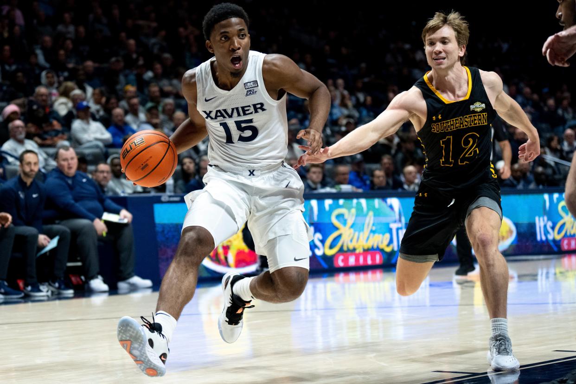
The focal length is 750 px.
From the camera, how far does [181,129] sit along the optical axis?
5137mm

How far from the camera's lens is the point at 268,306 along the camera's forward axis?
795 centimetres

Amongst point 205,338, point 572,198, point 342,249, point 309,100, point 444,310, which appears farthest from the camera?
point 342,249

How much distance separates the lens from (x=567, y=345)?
498cm

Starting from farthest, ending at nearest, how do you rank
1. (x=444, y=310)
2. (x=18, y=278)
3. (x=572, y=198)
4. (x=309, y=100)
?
(x=18, y=278)
(x=444, y=310)
(x=309, y=100)
(x=572, y=198)

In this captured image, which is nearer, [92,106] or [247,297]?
[247,297]

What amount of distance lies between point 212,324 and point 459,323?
6.96ft

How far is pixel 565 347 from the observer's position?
4902mm

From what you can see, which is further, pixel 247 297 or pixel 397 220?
pixel 397 220

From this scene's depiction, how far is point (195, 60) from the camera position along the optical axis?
656 inches

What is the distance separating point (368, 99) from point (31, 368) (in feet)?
45.8

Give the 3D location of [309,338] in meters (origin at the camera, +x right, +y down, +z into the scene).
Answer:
(0.16, 1.10, 5.65)

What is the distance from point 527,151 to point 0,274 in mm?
6480

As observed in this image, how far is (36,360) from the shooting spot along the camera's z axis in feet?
16.2

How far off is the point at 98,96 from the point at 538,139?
31.2 ft

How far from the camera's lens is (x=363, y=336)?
5.70 meters

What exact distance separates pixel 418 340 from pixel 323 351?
31.0 inches

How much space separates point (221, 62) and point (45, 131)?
317 inches

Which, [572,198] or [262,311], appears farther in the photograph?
[262,311]

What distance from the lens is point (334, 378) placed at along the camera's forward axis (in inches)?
163

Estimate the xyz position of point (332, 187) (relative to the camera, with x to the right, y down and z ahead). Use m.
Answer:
(0.76, -0.08, 13.02)

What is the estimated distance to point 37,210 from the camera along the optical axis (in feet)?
31.2

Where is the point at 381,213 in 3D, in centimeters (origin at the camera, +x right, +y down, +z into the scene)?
(157, 36, 1259)
